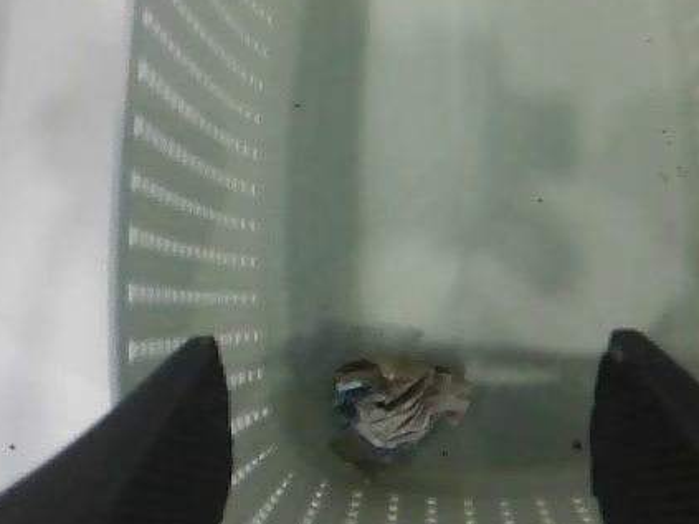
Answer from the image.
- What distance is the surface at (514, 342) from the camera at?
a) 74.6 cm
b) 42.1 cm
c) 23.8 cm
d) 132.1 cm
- c
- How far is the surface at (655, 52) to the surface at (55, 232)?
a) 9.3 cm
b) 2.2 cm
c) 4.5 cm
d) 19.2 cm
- d
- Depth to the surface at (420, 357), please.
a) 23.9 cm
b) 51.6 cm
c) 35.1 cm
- a
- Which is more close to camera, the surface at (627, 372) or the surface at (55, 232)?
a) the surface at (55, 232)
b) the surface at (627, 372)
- b
